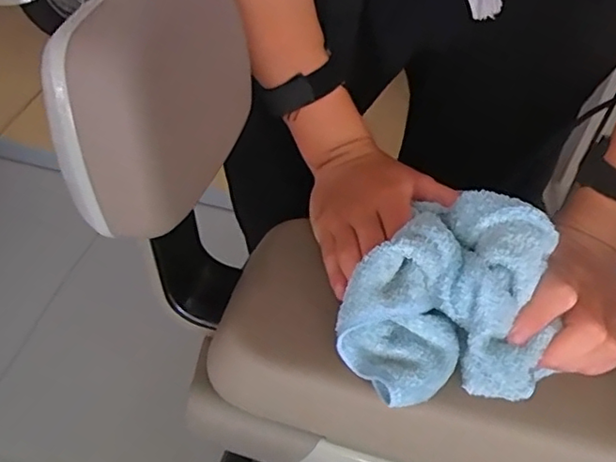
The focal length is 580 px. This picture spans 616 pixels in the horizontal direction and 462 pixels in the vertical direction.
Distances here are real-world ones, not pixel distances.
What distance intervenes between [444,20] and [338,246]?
225mm

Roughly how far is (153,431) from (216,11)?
113.6 centimetres

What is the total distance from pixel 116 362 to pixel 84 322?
0.389ft

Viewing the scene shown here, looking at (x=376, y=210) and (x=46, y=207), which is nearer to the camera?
(x=376, y=210)

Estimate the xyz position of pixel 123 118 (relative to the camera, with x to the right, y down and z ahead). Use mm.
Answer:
(-85, -52, 267)

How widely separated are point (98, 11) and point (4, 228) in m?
1.364

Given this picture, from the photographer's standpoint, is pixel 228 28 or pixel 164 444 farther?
pixel 164 444

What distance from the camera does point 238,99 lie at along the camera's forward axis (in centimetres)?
38.6

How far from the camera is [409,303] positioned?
0.330 m

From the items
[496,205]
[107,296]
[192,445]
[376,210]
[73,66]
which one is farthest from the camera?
[192,445]

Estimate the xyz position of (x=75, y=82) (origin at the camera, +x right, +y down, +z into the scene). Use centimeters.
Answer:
(-10.3, -6.6, 25.6)

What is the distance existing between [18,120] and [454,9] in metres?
1.224

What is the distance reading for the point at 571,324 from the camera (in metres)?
0.339

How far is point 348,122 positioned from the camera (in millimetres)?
432

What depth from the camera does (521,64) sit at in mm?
498

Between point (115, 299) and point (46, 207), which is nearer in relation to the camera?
point (115, 299)

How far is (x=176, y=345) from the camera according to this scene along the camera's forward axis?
1.322 meters

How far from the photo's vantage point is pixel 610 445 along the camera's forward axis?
0.337 metres

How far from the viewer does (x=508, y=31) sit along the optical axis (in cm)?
48.6

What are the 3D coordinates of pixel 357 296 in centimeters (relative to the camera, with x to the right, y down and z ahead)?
(2.8, 3.7, 32.6)

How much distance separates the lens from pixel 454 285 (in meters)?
0.338

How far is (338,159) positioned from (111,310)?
2.969ft

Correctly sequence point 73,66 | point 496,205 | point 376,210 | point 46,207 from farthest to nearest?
point 46,207
point 376,210
point 496,205
point 73,66
